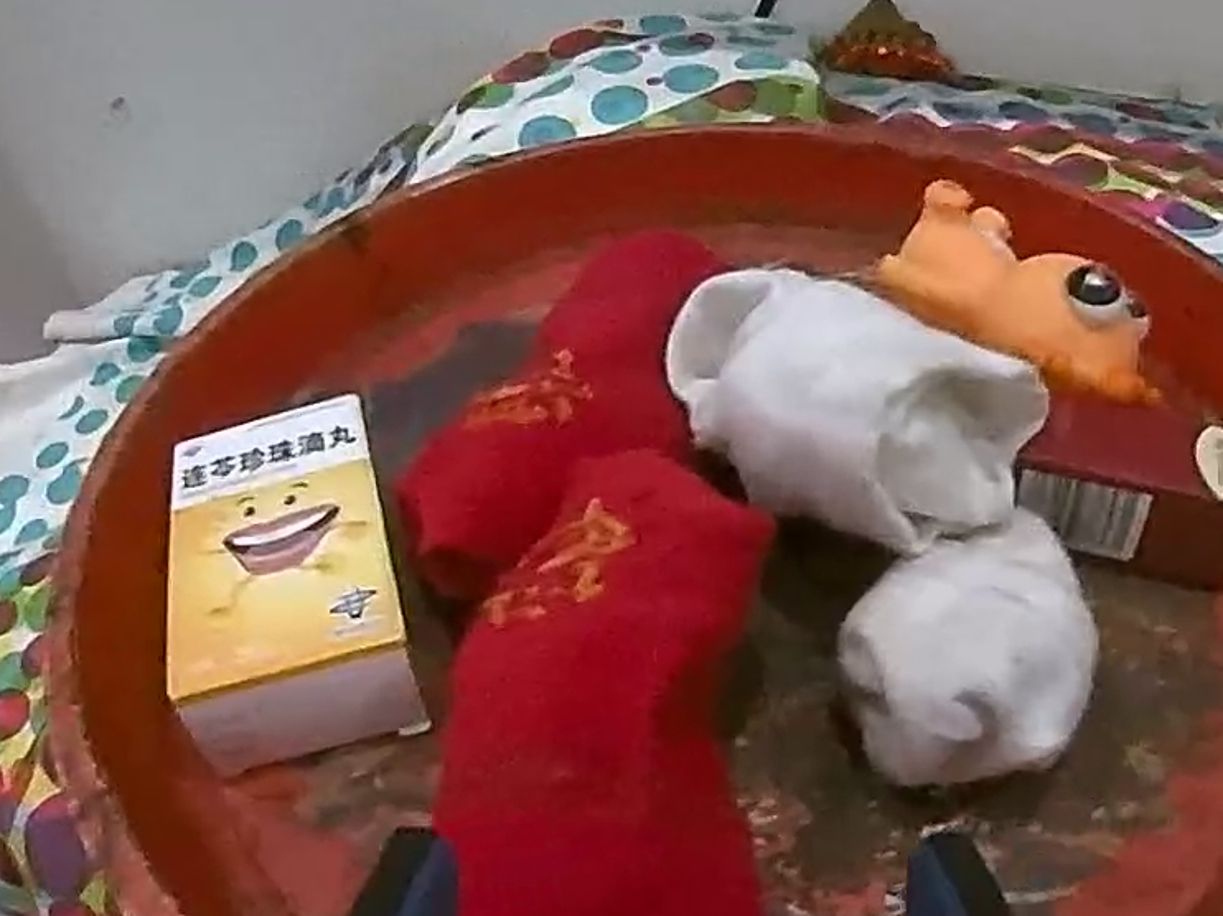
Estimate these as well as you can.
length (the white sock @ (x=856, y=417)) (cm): 8
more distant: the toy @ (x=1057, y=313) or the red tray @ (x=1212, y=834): toy
